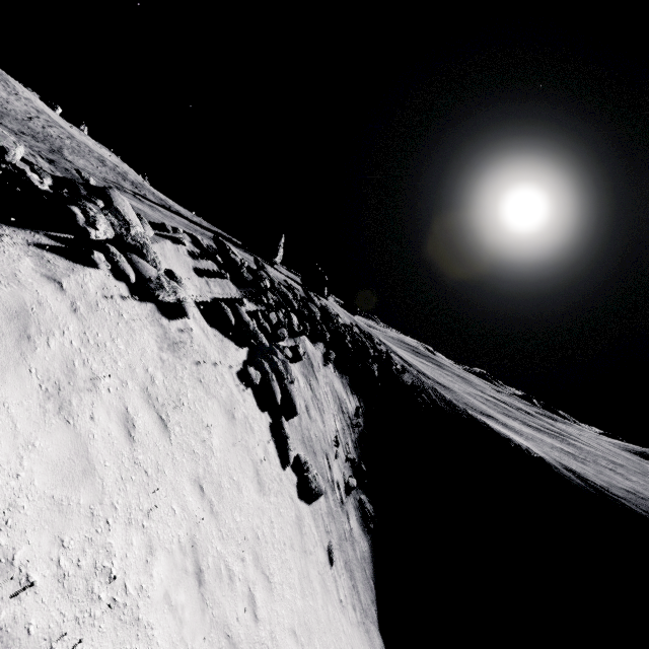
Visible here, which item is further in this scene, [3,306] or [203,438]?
[203,438]

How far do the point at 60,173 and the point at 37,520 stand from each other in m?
13.0

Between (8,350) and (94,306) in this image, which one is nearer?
(8,350)

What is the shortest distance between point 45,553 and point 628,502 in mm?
70325

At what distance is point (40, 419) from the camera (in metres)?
4.59

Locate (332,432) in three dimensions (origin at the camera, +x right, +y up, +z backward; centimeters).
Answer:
(44, -625, -1877)

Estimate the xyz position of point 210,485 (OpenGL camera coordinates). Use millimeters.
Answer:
(-2748, -3872, -7816)

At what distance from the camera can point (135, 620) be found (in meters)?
4.66

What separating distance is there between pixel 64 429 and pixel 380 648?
647 inches

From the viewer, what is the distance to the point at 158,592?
522 centimetres

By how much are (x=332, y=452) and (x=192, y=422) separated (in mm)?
11095

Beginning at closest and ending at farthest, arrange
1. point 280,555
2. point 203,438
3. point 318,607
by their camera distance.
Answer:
point 203,438 → point 280,555 → point 318,607

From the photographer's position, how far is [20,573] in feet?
12.0

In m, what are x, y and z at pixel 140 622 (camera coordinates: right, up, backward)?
(-2.68, -4.33, -4.72)

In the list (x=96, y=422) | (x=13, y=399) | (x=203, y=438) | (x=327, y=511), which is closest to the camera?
(x=13, y=399)

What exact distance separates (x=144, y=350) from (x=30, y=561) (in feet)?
14.9

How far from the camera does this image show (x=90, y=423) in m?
5.37

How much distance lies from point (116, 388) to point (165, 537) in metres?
2.88

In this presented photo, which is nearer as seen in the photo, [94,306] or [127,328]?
[94,306]

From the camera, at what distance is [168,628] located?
16.9ft

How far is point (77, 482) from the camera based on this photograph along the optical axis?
15.5ft

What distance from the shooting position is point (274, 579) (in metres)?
8.93

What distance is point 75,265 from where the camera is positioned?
6.84m
